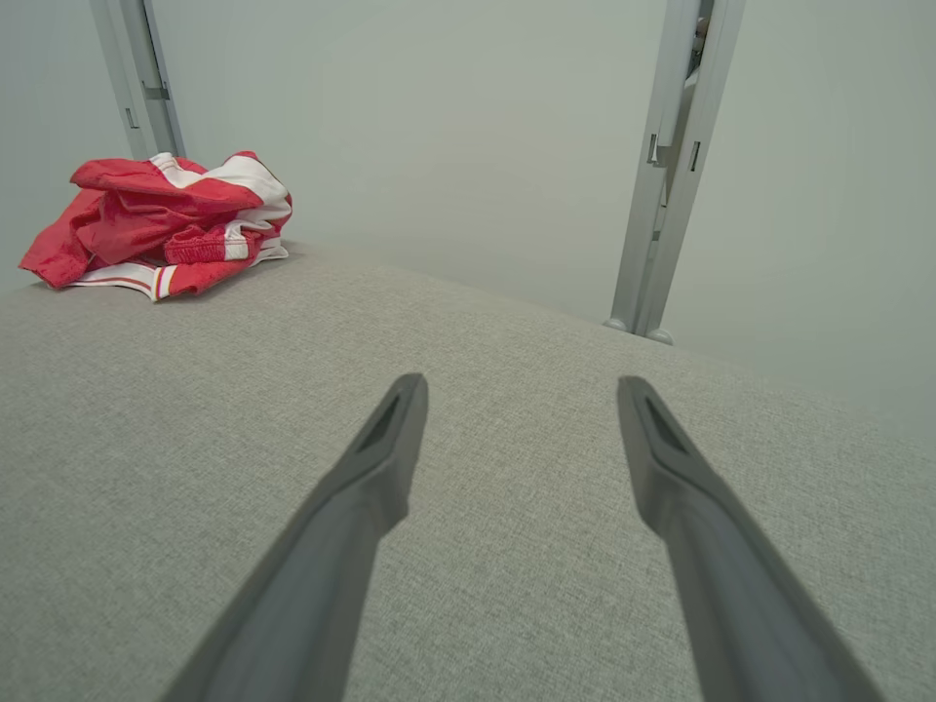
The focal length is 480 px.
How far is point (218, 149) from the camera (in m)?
0.965
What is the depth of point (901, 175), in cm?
52.1
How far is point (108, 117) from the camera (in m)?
0.847
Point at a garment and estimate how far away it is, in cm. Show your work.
Pixel: (169, 222)
Endpoints: (44, 229), (284, 224)
Apparent size = √((284 - 44)² + (229 - 224)²) = 240 px
Actual size ≈ 23.2 cm
Depth = focal length × actual size / apparent size = 480 × 23.2 / 240 = 46.4 cm
